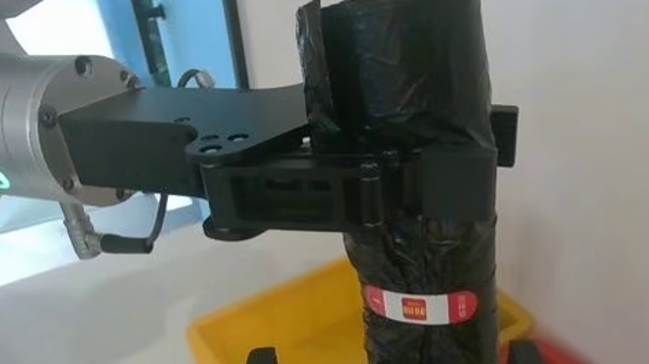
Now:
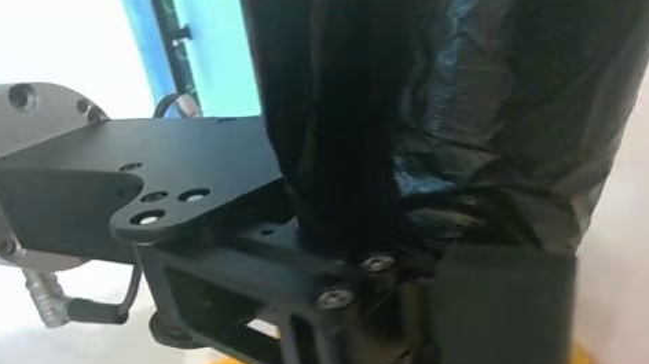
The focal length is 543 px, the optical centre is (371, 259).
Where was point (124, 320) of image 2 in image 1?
[150, 251]
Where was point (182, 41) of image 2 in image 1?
[154, 20]
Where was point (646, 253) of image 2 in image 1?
[578, 224]
